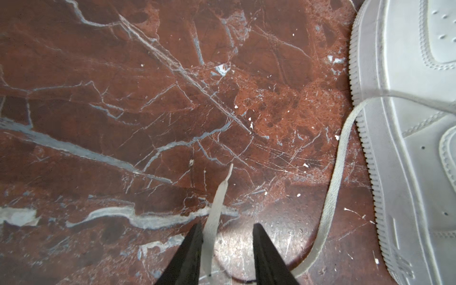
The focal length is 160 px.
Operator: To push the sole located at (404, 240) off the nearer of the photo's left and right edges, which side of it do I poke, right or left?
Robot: left
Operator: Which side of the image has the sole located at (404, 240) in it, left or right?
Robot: right
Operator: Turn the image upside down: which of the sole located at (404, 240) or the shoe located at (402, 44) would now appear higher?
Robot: the sole
